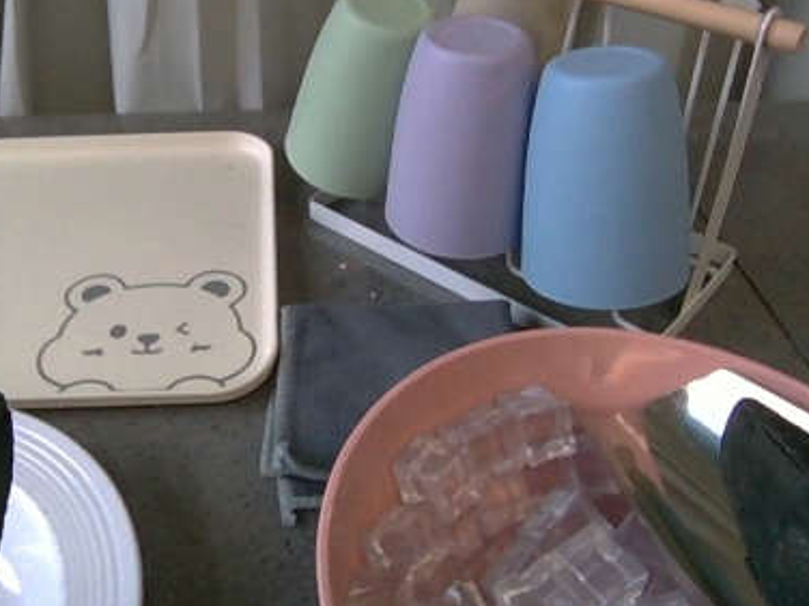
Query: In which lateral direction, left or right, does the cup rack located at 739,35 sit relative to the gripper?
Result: Right
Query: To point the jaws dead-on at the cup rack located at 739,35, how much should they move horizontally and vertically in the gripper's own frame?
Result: 18.8 cm right and 4.6 cm down
